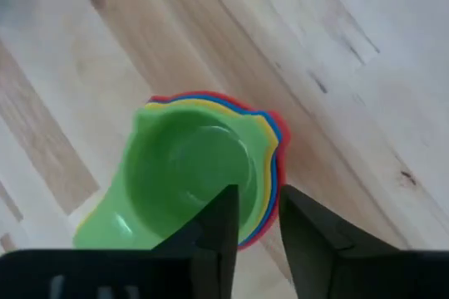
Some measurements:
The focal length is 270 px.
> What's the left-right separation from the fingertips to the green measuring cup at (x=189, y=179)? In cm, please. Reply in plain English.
Looks like 3.5 cm to the left.
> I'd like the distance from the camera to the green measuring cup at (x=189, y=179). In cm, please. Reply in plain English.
The depth is 15.2 cm.
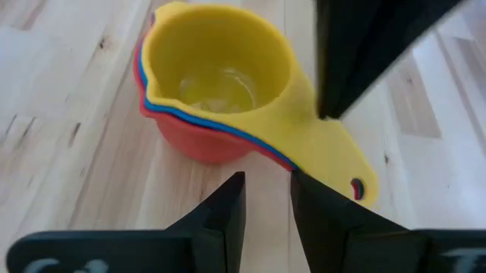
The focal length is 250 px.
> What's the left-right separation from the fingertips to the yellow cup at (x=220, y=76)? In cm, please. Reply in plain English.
Looks like 2.6 cm to the left.
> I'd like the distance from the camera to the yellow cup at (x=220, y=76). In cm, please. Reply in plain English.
The depth is 15.4 cm.
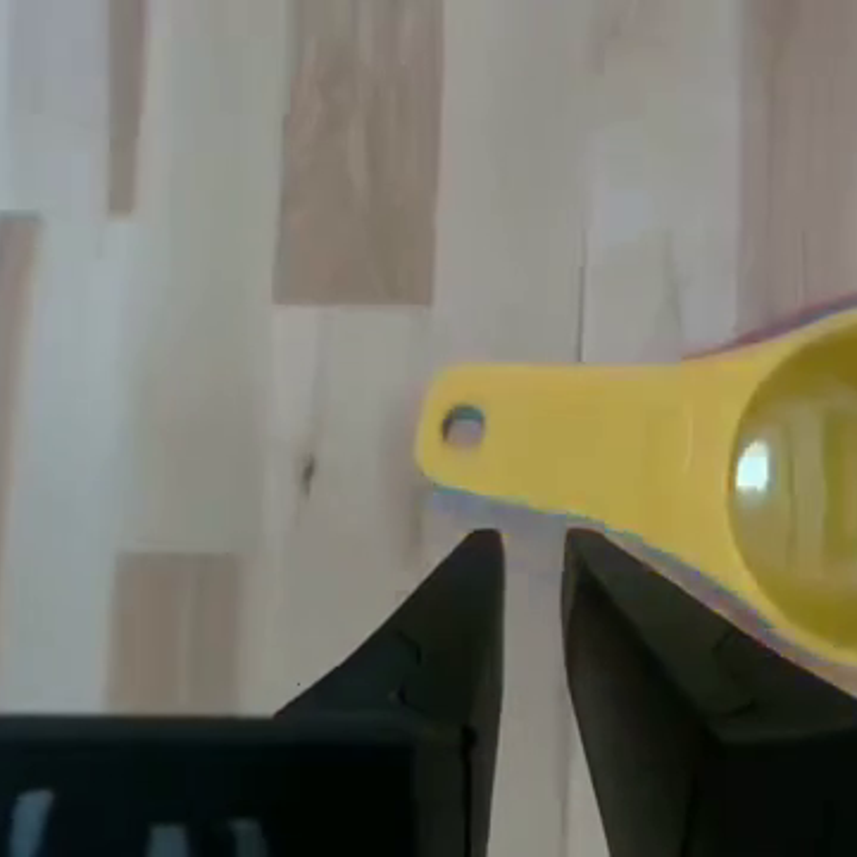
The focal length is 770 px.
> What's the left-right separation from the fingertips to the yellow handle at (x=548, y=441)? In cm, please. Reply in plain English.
Looks like 1.1 cm to the right.
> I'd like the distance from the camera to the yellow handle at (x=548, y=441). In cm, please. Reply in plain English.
The depth is 18.4 cm.
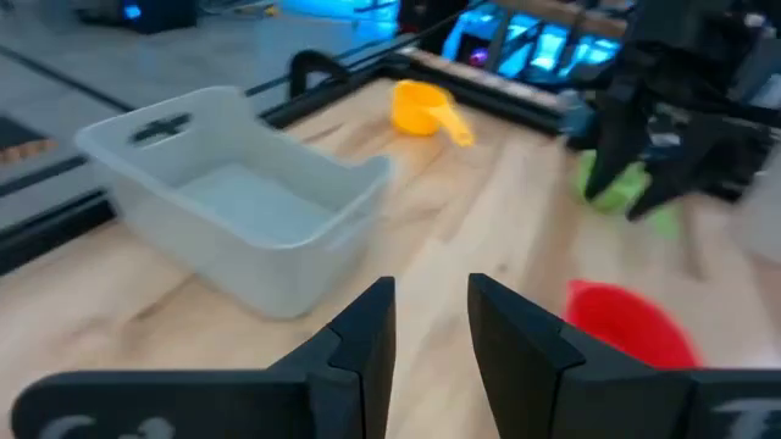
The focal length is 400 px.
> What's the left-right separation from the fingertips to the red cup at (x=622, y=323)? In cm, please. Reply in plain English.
Looks like 15.9 cm to the right.
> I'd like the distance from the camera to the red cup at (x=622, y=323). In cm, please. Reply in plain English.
The depth is 29.1 cm.
